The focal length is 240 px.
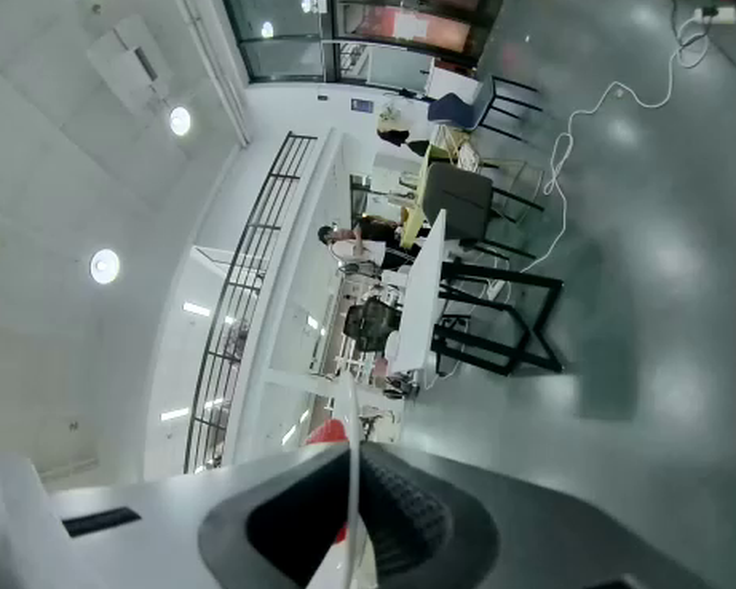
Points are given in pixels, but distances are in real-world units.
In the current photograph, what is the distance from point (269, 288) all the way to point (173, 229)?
9.322ft

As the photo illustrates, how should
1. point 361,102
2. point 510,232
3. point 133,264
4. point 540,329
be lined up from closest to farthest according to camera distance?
point 540,329, point 510,232, point 133,264, point 361,102

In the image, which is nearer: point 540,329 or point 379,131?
point 540,329

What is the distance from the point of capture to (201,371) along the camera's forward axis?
3.756 meters

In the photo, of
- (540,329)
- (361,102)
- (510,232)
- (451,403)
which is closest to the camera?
(540,329)

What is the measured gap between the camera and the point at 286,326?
4343 millimetres

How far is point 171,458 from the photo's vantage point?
4.728 m

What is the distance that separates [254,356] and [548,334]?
3.950 metres

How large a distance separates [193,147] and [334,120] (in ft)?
10.801

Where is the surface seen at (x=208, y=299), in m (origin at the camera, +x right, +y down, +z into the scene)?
(-4.706, 0.047, 6.316)

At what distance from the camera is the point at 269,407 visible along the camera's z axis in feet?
13.627

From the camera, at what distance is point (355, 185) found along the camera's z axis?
7.280 metres

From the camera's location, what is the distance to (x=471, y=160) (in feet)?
5.183

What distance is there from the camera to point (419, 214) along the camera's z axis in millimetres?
2344

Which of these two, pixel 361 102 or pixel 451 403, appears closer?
pixel 451 403

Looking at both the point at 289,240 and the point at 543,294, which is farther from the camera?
the point at 289,240

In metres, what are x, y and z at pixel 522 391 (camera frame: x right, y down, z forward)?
(0.913, 0.544, 1.209)

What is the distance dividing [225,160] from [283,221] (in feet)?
8.306

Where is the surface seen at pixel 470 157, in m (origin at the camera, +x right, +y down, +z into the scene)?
(0.742, -1.010, 1.608)

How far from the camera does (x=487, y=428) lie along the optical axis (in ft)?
4.622

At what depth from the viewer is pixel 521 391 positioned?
1222mm

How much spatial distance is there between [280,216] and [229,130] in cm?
297.5

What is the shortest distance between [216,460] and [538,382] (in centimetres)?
520.4
